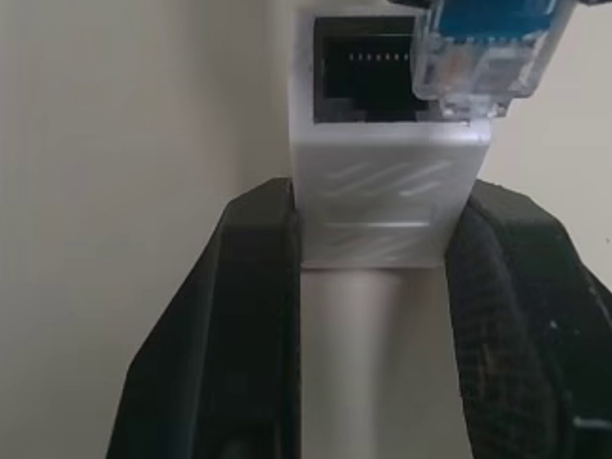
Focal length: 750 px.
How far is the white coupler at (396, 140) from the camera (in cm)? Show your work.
Actual size ≈ 2.0 cm
Opposite edges: (291, 140), (490, 140)
Apparent size = 490 − 291 = 199 px
Depth = focal length × actual size / apparent size = 750 × 2.0 / 199 = 7.5 cm
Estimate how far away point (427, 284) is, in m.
0.101
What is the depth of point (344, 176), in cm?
7.9
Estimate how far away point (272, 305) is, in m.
0.068
